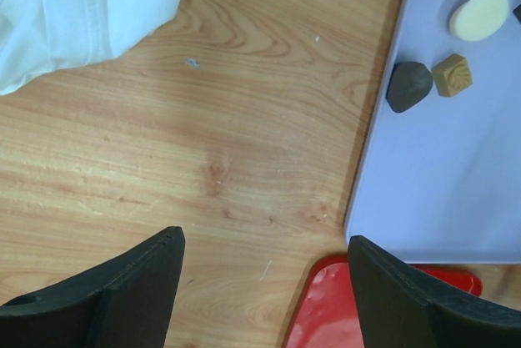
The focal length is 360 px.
In this image, the depth of the tan block at (453, 73) is roughly 0.25 m.
Moving straight along its axis, the tool tip reaches the level of the cream round at (478, 15) after 0.16 m.
I need to move sideways to line up with the cream round at (478, 15), and the move is 0.14 m to the right.
The lateral correction needed for the tan block at (453, 73) is to the right.
Straight-line range from the fingertips to the white cloth at (7, 39): 0.15 m.
